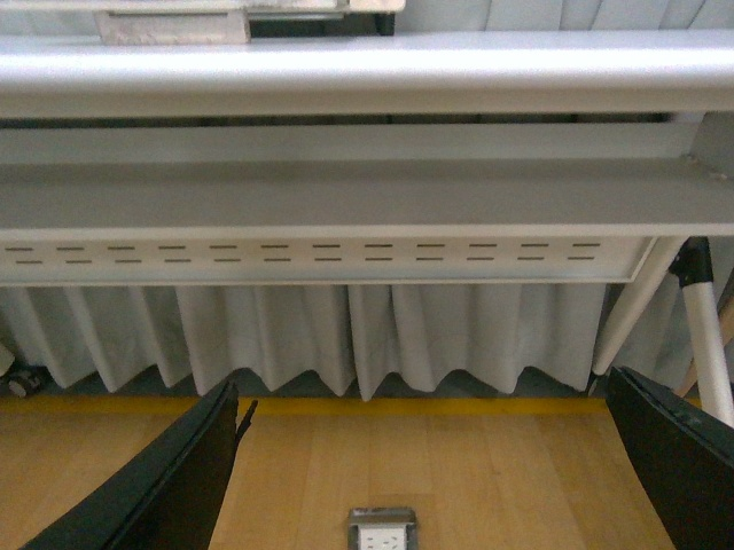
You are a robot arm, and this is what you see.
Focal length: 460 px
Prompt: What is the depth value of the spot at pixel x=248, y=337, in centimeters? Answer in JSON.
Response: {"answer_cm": 99.1}

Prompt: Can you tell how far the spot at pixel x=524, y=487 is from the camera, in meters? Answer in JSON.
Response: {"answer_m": 0.831}

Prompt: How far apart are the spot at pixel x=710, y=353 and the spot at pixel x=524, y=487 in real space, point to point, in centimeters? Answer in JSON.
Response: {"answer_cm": 39.4}

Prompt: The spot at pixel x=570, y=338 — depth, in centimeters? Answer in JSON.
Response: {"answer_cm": 94.3}

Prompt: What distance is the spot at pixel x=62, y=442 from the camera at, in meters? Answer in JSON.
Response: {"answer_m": 0.924}

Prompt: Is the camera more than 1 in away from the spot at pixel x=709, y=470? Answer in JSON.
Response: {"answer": true}

